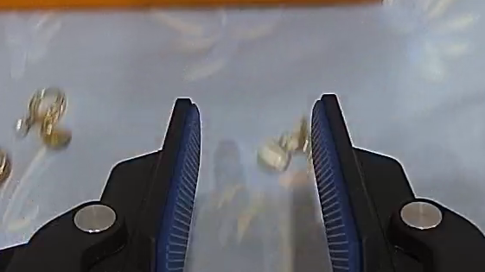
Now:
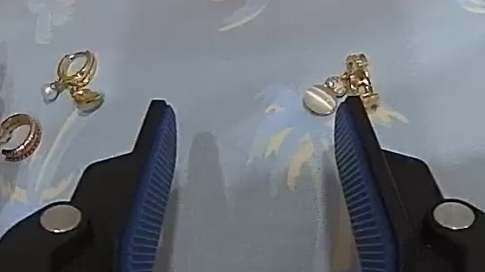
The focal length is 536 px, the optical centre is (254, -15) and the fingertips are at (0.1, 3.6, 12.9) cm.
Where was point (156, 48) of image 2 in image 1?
[124, 91]
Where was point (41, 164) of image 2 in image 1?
[9, 198]
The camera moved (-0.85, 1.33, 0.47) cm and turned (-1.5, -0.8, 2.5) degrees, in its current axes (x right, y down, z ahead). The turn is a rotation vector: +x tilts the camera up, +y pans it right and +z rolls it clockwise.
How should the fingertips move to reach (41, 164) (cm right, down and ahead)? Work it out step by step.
Match in image 1: (9, 198)
Lens distortion: too large to triangulate
Depth ~ 15.7 cm
Right of the camera ~ -6.9 cm
Down from the camera ~ 5.8 cm
Offset = (right, down, depth) - fingertips = (-6.9, 5.8, 15.7) - (0.1, 3.6, 12.9) = (-7.0, 2.2, 2.8) cm
Would the fingertips close on that exact spot? no
